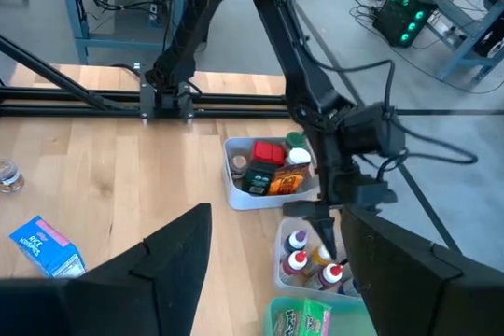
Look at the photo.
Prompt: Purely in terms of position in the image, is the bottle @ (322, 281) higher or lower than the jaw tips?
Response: In the image, the bottle @ (322, 281) appears lower than the jaw tips.

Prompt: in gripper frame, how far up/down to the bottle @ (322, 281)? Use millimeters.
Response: Go 302 millimetres down.

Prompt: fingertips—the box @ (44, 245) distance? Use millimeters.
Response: Something like 405 millimetres.

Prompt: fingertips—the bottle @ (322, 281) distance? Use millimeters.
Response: Something like 445 millimetres.

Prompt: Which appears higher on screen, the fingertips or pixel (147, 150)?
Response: Pixel (147, 150) is higher in the camera image.

